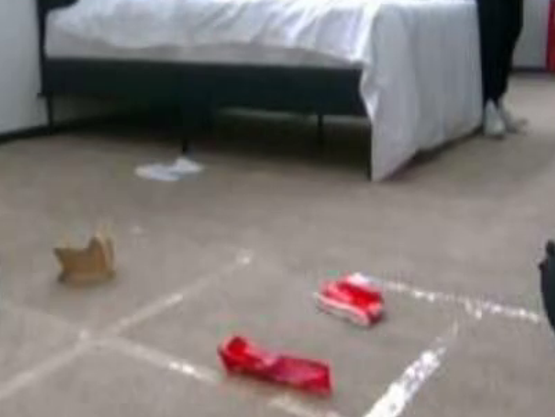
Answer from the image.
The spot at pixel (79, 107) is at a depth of 390 cm.
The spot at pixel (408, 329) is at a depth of 147 cm.
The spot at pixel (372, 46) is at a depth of 266 cm.
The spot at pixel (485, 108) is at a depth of 377 cm.
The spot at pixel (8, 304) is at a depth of 156 cm.
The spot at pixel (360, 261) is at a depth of 188 cm.
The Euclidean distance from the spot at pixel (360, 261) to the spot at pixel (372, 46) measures 98 cm.
